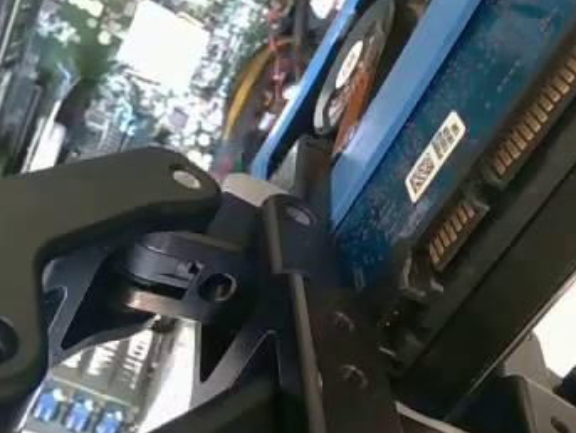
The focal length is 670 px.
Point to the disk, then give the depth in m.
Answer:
(484, 125), 0.101 m

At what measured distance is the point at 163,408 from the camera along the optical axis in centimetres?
38.8

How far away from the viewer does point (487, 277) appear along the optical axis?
98 millimetres

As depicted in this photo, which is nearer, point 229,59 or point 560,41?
point 560,41

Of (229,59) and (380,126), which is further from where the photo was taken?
(229,59)

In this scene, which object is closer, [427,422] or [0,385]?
[0,385]

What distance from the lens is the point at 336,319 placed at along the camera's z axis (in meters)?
0.092

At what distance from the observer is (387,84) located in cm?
13.7

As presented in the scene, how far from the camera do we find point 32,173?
0.094 m

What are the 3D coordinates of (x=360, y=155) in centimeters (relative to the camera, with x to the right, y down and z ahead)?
(1.5, -1.2, 13.5)

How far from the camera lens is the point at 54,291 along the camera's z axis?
3.74 inches

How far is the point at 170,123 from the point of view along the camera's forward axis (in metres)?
0.462

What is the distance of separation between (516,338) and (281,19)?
1.176ft

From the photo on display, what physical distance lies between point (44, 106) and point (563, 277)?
42.5 centimetres

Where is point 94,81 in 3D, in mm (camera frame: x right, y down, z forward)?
(-125, -88, 449)

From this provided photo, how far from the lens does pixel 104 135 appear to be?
0.469m

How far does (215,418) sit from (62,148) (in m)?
0.418
